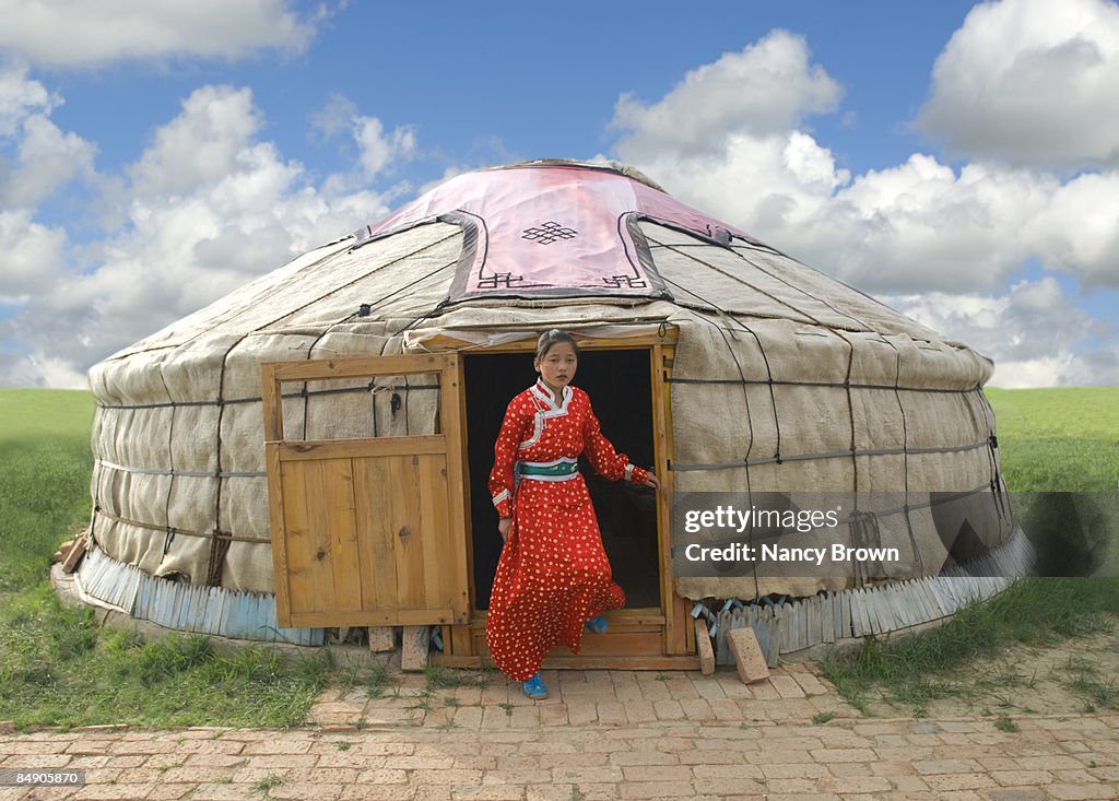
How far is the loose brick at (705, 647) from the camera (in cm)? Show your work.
Edges: (699, 619), (709, 675)
Actual span ≈ 25.7 cm
Span in the image = √((709 − 699)² + (675 − 619)²) = 57 px
Focal length ≈ 850 px
Depth = focal length × actual span ÷ span in the image = 850 × 25.7 ÷ 57 = 383.2 cm
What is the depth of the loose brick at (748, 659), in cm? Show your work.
Edges: (738, 627), (757, 683)
Actual span ≈ 26.5 cm
Span in the image = √((757 − 738)² + (683 − 627)²) = 59 px
Depth = focal length × actual span ÷ span in the image = 850 × 26.5 ÷ 59 = 381.8 cm
